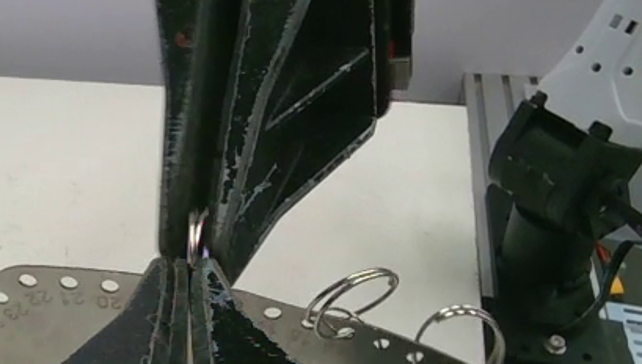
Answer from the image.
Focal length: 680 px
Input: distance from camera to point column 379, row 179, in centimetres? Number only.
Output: 65.6
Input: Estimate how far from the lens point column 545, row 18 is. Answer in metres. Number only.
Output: 0.769
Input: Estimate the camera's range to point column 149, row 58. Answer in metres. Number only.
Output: 0.838
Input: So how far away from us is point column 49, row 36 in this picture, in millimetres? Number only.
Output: 833
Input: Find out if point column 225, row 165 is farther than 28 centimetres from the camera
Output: nope
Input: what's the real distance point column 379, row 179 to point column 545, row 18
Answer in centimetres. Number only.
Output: 27.2
